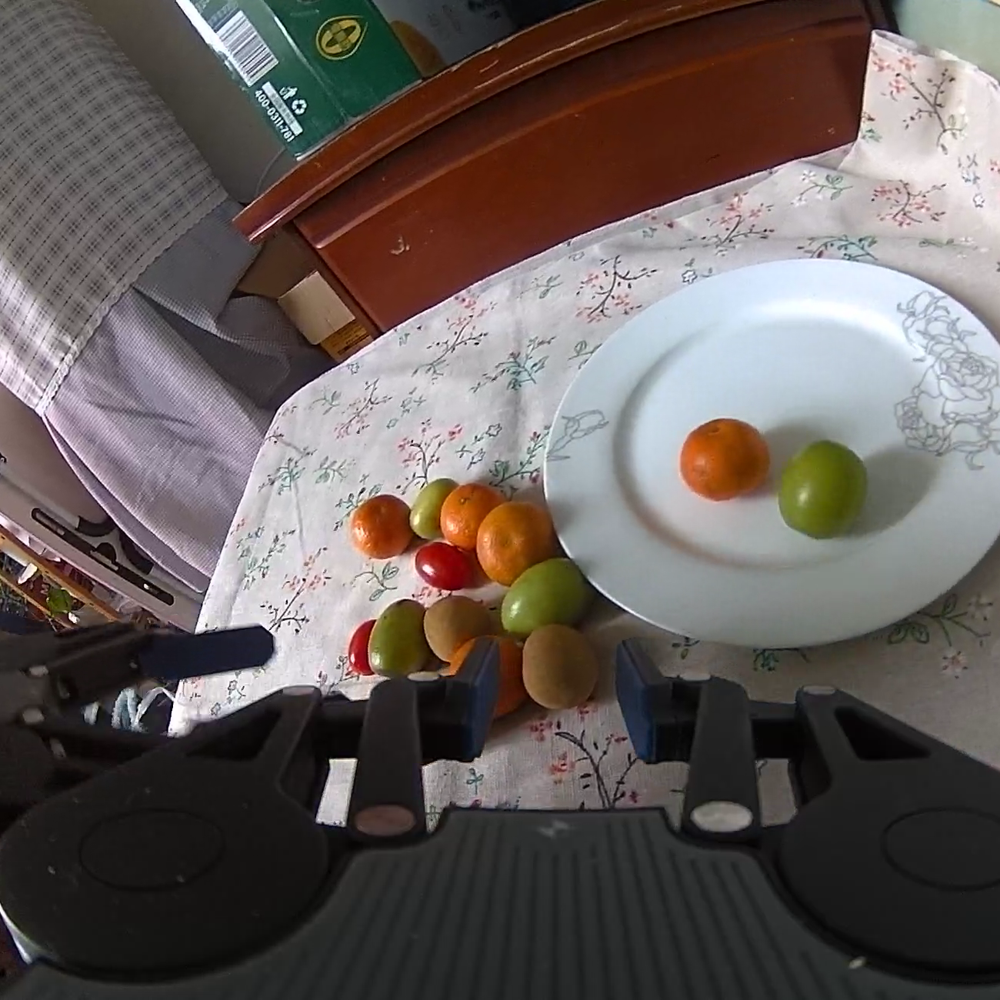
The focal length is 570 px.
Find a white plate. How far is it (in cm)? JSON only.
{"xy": [937, 554], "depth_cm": 15.0}
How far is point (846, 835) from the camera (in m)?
0.050
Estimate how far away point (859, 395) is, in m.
0.206
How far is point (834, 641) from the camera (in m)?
0.152
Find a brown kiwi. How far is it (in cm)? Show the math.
Pixel: (559, 665)
Edges: (560, 625), (560, 710)
Span in the image = 710 − 625 = 85 px
True span ≈ 2.9 cm
Distance = focal length × true span / span in the image = 570 × 2.9 / 85 = 19.4 cm
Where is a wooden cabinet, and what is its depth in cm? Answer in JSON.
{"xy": [560, 154], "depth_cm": 31.8}
